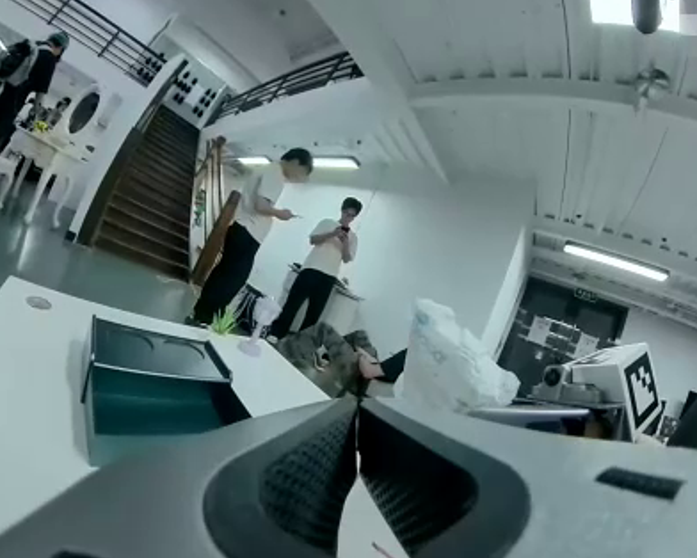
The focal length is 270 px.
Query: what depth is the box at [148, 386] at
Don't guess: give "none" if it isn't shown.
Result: 0.34 metres from the camera.
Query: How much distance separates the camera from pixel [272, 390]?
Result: Depth: 0.65 metres.
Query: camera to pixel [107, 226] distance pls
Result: About 2.34 metres from the camera.
